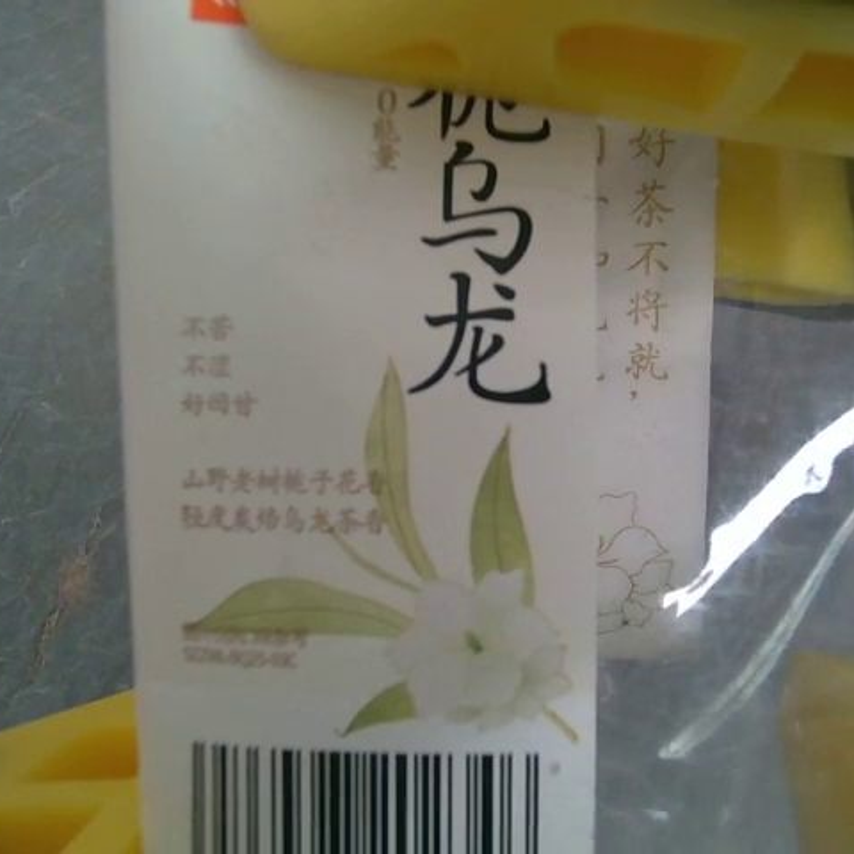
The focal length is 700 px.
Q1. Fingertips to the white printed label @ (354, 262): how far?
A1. Looks like 6.2cm.

